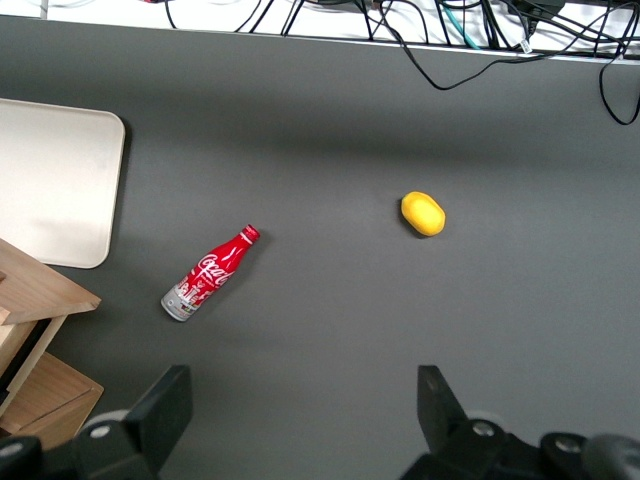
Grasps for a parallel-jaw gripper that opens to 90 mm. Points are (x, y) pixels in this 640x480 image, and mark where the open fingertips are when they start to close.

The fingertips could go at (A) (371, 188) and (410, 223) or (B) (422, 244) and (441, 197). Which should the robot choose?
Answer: B

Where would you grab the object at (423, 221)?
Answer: [[399, 228], [440, 199]]

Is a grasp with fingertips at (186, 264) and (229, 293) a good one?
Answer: Yes

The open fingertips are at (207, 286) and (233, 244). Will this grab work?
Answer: No

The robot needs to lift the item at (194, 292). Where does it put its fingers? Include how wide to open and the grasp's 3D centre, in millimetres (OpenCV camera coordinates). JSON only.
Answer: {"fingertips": [[200, 255], [230, 285]], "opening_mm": 70, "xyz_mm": [-182, 50, 642]}

